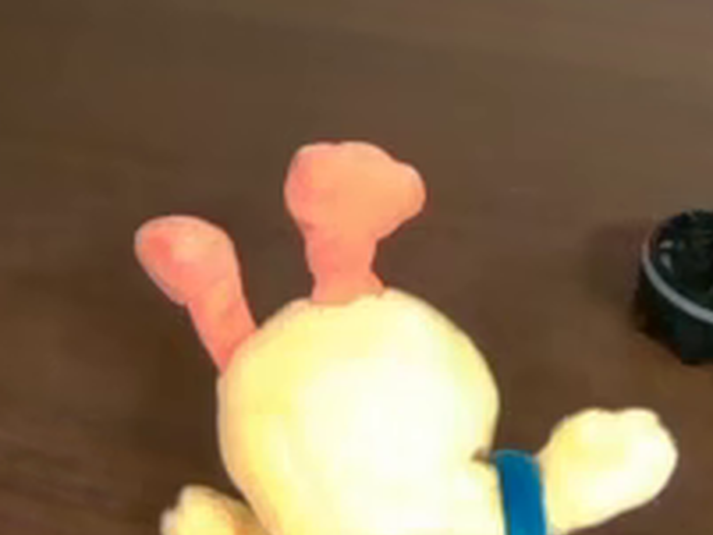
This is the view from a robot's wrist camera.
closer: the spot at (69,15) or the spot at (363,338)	the spot at (363,338)
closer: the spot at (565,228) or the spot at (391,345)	the spot at (391,345)
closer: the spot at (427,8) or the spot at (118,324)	the spot at (118,324)
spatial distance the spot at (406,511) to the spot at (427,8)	0.319 m
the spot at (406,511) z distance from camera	0.249 m
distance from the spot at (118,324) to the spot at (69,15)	0.202 m
